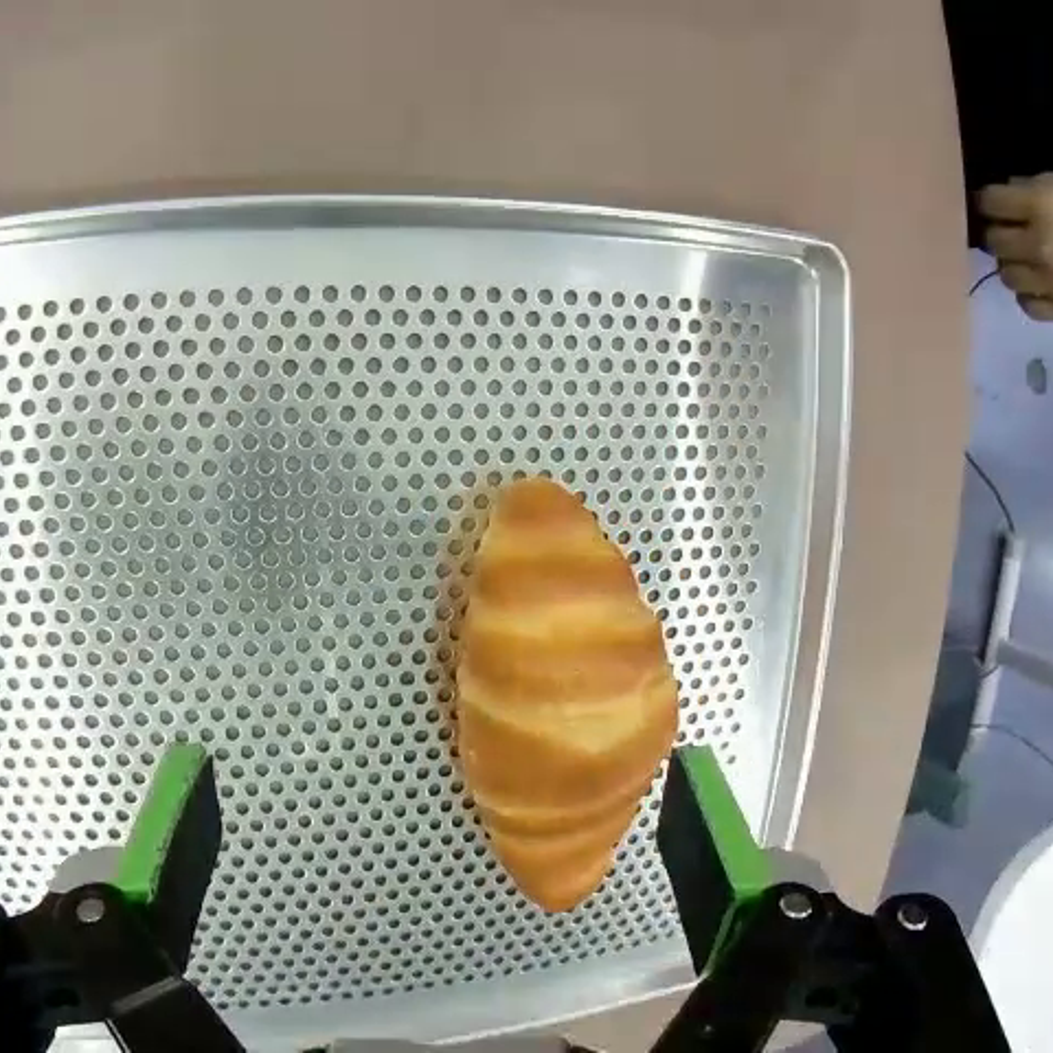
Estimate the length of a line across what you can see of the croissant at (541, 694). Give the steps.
Physical size ≈ 6.6 cm
Edges: (455, 694), (678, 694)
Size in the image = 678 - 455 = 223 px
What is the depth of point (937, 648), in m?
0.302
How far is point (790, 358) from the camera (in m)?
0.254
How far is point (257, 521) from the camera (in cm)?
22.7
